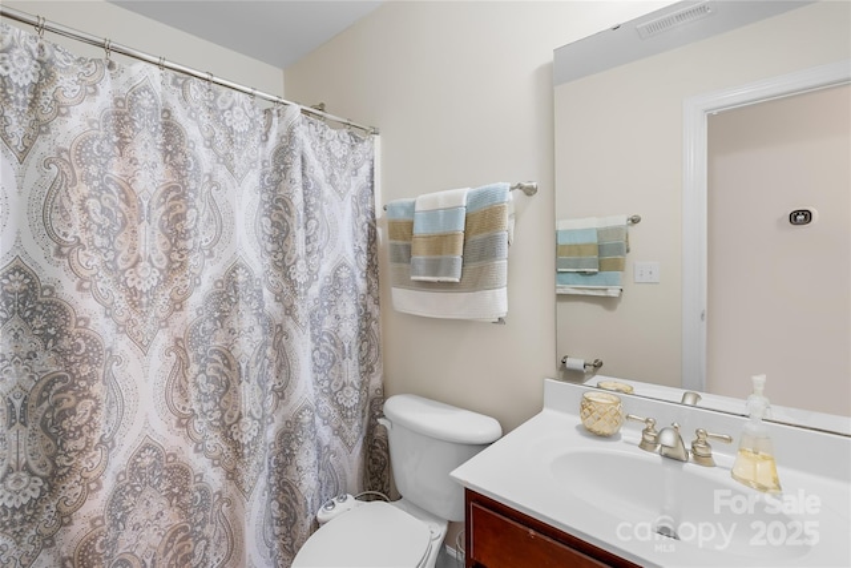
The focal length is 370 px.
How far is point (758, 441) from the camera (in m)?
0.82
